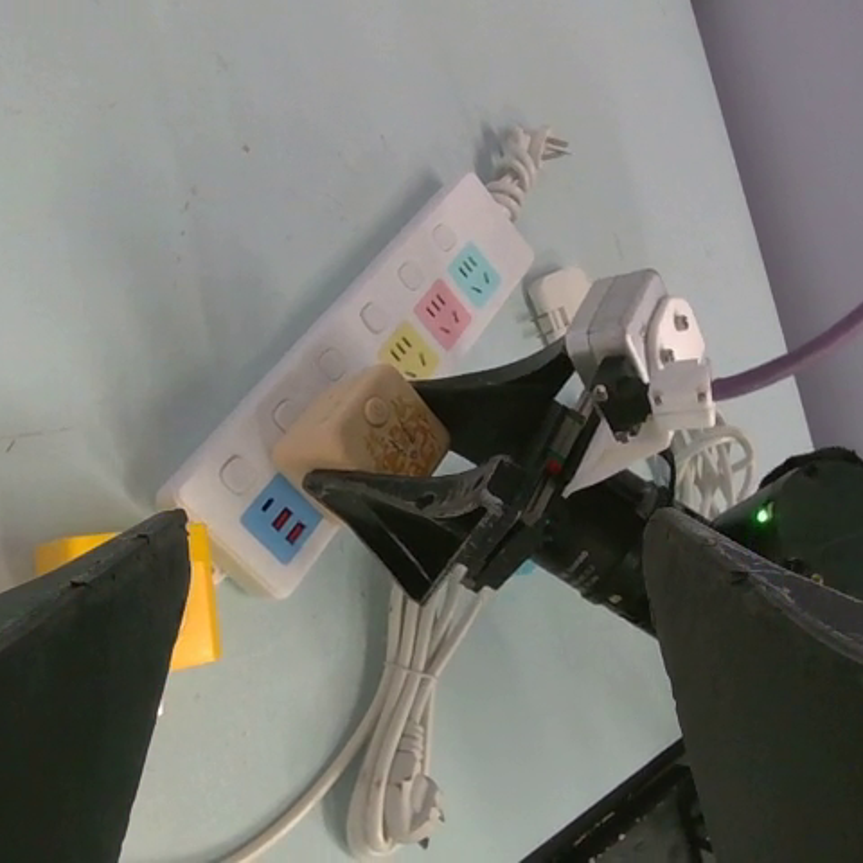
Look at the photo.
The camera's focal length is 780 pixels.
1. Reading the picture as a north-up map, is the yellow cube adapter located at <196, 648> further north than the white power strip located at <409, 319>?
No.
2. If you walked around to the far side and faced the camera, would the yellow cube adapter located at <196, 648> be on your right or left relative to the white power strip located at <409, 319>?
Right.
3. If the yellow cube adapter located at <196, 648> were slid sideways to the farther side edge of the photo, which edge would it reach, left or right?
Right.
